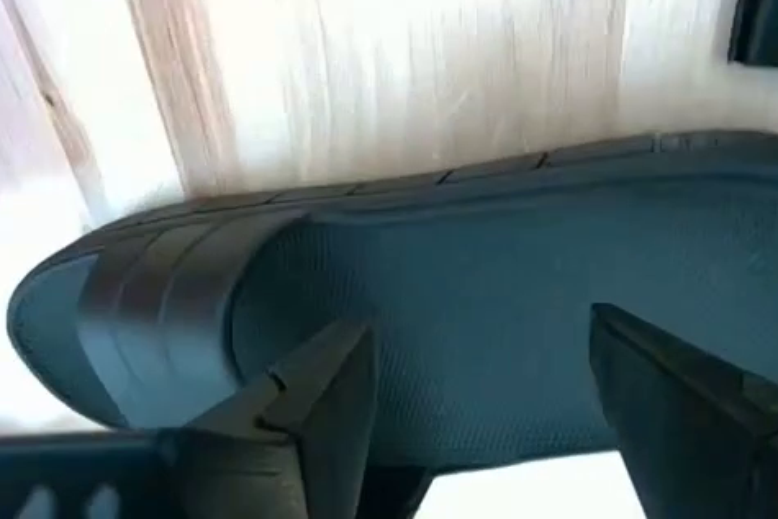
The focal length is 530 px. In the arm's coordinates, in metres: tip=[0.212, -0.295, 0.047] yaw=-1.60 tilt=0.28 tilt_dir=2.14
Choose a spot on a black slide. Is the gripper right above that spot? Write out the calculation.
Black slide: pixel (718, 231)
Spot straight below the gripper: (502, 257)
Error right in the image ≈ 0.047 m
Error up in the image ≈ 0.013 m
Image right, in the arm's axes = (cos(yaw), sin(yaw)) = (cos(-1.60), sin(-1.60)) = (-0.029, -1.000)
Image up, in the arm's axes = (-sin(yaw), cos(yaw)) = (1.000, -0.029)
Move = error right * image right + error up * image up = 0.047 * (-0.029, -1.000) + 0.013 * (1.000, -0.029) = (0.012, -0.047) m
Target = tip + move = (0.212, -0.295) + (0.012, -0.047) = (0.224, -0.342) m
Distance to move = sqrt(0.012^2 + (-0.047)^2) = 0.049 m
Lined up (within 0.02 m)? 0.049 >= 0.02, so no
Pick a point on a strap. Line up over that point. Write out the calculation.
Strap: pixel (164, 275)
Spot straight below the gripper: (502, 257)
Error right in the image ≈ -0.089 m
Error up in the image ≈ -0.010 m
Image right, in the arm's axes = (cos(yaw), sin(yaw)) = (cos(-1.60), sin(-1.60)) = (-0.029, -1.000)
Image up, in the arm's axes = (-sin(yaw), cos(yaw)) = (1.000, -0.029)
Move = error right * image right + error up * image up = -0.089 * (-0.029, -1.000) + (-0.010) * (1.000, -0.029) = (-0.007, 0.089) m
Target = tip + move = (0.212, -0.295) + (-0.007, 0.089) = (0.205, -0.206) m
Distance to move = sqrt((-0.007)^2 + 0.089^2) = 0.089 m
Lined up to begin with (within 0.02 m)? 0.089 >= 0.02, so no
